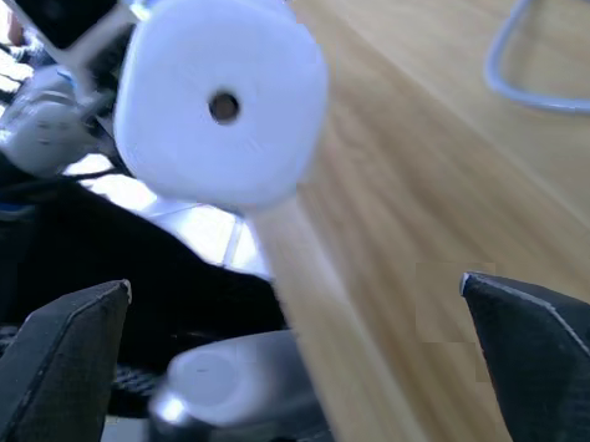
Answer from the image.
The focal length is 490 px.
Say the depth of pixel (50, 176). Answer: 33.3 cm
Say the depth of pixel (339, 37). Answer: 48.4 cm
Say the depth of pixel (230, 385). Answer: 41.0 cm
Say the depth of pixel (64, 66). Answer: 22.2 cm
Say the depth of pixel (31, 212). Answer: 35.5 cm
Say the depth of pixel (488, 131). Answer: 31.6 cm
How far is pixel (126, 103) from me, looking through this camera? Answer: 12.1 cm
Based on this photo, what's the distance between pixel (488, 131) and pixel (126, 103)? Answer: 25.5 cm
